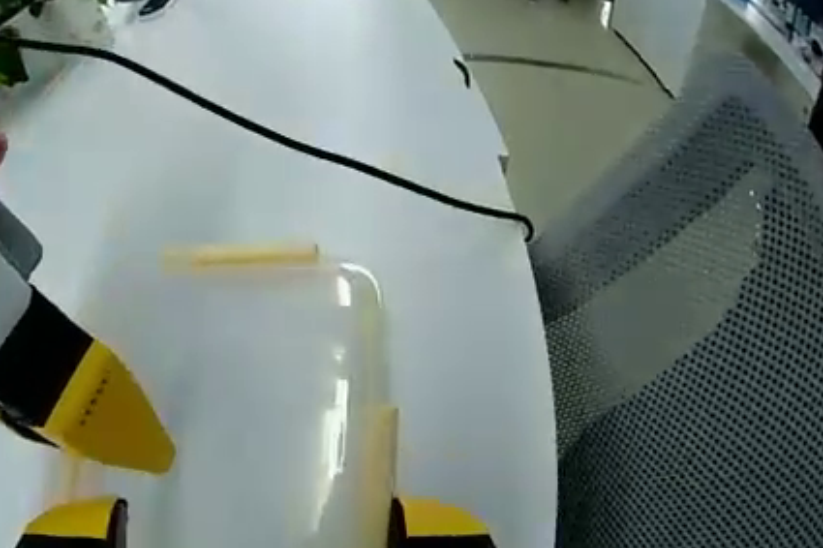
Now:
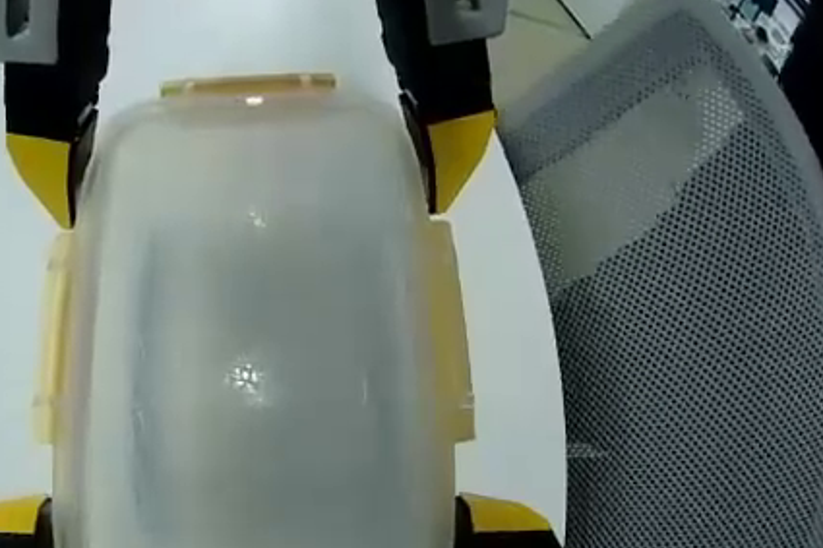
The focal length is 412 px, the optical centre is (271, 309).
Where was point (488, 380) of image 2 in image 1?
hidden
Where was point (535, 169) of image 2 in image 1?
[570, 307]
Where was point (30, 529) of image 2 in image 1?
on the gripper
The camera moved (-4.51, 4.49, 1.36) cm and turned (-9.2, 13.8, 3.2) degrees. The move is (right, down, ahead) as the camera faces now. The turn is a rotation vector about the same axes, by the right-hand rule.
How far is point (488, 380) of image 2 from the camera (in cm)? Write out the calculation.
Same point in image 1: hidden, so can't triangulate
Depth by eye ≈ 17.1 cm
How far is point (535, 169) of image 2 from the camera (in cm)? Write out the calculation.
Same point in image 1: (570, 307)
Lens distortion: too large to triangulate
Depth by eye ≈ 20.6 cm
